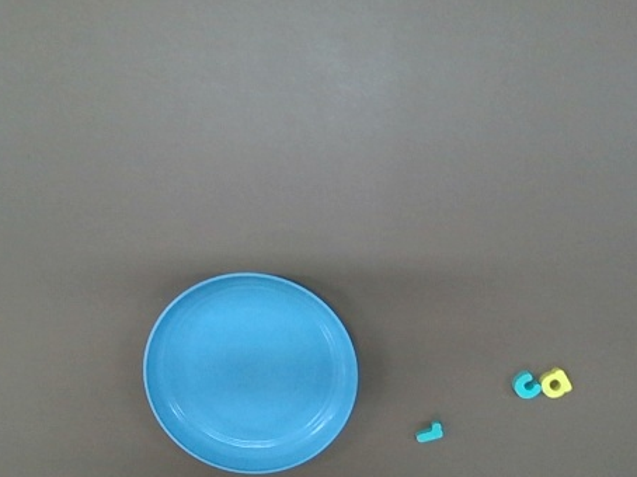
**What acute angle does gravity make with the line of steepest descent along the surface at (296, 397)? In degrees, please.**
87

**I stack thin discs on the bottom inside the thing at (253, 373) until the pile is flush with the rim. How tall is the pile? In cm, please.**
2.1

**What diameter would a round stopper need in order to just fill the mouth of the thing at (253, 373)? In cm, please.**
18.6

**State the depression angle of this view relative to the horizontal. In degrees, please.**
82

